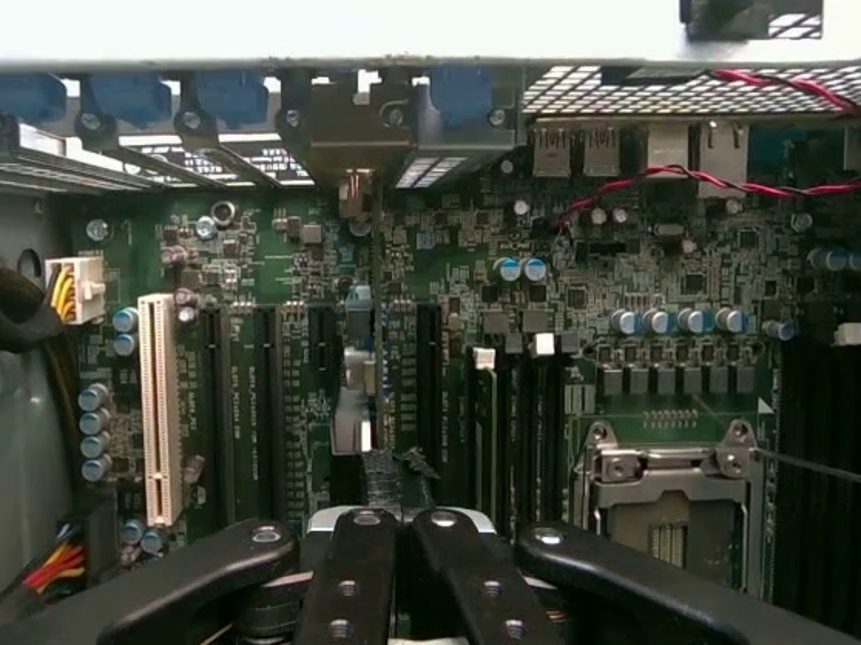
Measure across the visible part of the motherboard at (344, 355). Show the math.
True size ≈ 27.4 cm
Edge pixels: (80, 343), (780, 377)
Size in pixels = √((780 − 80)² + (377 − 343)²) = 701 px
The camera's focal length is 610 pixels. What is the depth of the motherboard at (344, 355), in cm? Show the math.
Depth = focal length × true size / size in pixels = 610 × 27.4 / 701 = 23.8 cm
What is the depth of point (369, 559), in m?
0.092
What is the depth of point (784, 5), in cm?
8.2
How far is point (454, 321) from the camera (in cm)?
23.3
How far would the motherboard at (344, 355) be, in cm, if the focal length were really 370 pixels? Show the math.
Depth = focal length × true size / size in pixels = 370 × 27.4 / 701 = 14.5 cm
